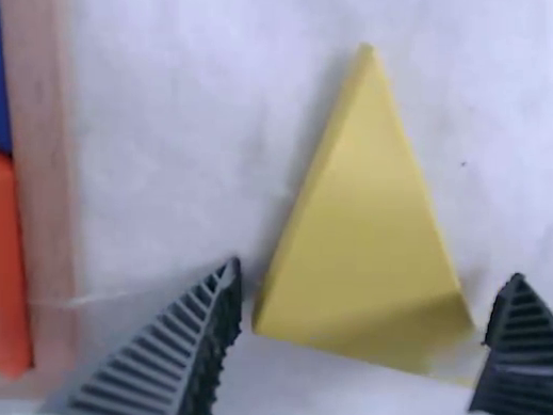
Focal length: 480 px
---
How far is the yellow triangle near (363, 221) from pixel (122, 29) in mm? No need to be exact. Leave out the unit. 63
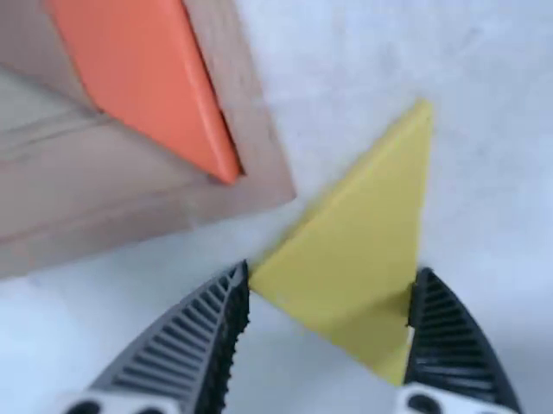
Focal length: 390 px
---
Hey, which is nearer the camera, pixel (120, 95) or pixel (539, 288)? pixel (120, 95)
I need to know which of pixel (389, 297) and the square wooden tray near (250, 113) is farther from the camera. pixel (389, 297)
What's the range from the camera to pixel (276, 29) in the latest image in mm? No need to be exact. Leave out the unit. 84
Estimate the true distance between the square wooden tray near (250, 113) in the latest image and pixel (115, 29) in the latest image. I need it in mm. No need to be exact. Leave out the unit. 31
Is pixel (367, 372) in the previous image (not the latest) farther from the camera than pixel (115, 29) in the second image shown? yes
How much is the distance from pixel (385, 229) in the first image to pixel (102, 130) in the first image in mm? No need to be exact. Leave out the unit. 64
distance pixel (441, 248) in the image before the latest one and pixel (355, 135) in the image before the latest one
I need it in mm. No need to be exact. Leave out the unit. 34
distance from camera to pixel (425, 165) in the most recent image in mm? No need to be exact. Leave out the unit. 97
